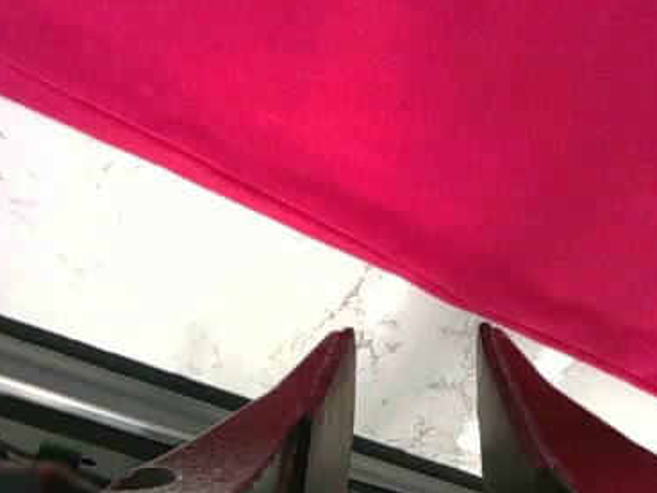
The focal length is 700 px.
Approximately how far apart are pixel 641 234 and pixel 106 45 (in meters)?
0.164

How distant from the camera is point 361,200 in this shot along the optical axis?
0.216 meters

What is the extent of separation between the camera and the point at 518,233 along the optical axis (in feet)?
0.705

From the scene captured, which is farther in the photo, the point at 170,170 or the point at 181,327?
the point at 181,327

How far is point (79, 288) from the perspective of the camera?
0.262 metres

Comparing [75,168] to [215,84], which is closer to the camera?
[215,84]

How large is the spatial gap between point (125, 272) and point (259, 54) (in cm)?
10.2

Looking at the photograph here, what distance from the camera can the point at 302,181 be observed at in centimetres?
21.4

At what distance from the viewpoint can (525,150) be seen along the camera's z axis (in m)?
0.196

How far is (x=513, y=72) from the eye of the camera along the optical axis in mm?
181

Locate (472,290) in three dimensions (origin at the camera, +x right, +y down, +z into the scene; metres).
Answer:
(0.049, 0.015, 0.233)

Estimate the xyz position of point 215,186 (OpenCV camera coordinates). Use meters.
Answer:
(-0.034, -0.018, 0.219)

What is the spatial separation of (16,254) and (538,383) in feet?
0.665

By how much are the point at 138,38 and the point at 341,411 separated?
0.119m

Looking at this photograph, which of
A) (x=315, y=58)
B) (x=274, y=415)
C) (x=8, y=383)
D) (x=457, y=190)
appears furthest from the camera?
(x=8, y=383)

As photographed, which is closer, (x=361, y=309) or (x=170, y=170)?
(x=170, y=170)

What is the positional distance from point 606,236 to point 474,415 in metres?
0.106

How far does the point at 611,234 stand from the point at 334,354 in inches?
4.85

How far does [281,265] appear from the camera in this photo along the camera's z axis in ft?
0.793

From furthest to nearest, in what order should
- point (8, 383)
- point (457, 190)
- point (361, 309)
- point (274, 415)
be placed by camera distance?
point (8, 383)
point (361, 309)
point (457, 190)
point (274, 415)

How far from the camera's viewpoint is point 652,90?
0.584 feet

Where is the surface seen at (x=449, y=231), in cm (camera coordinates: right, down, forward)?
(3.8, -0.5, 21.9)

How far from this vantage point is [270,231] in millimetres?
232
